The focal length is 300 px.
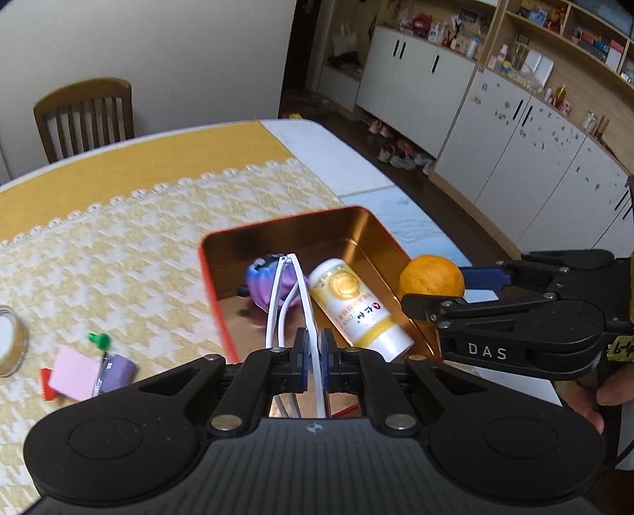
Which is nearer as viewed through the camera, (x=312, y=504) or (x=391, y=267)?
(x=312, y=504)

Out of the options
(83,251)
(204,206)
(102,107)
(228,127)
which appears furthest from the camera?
(102,107)

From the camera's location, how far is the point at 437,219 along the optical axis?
171.7cm

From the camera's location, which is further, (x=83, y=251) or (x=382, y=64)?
(x=382, y=64)

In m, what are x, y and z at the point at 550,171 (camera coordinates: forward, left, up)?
(1.235, -1.352, 0.531)

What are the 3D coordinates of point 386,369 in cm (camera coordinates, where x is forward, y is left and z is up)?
(8.6, -2.2, -3.2)

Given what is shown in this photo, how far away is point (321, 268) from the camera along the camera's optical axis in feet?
0.870

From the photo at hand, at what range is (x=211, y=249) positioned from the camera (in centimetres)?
26.1

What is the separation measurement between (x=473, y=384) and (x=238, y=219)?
0.330 meters

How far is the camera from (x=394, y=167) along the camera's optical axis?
204.4cm

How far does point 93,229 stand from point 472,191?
2.040m

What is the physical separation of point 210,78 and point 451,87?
1.527 meters

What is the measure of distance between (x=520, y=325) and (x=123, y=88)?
1.072 metres

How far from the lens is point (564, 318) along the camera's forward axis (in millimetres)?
96

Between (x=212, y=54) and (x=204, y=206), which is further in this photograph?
(x=212, y=54)

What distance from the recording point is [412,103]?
1894mm

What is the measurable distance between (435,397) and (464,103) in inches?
81.31

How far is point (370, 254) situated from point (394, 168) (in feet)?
6.255

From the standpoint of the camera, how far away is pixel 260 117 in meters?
1.257

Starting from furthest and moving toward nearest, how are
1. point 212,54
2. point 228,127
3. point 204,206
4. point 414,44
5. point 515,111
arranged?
point 414,44, point 515,111, point 212,54, point 228,127, point 204,206

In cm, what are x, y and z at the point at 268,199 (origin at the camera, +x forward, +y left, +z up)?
(39.2, 6.1, 8.7)

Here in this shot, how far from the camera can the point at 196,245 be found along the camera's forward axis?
1.050 ft

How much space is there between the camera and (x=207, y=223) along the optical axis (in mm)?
344
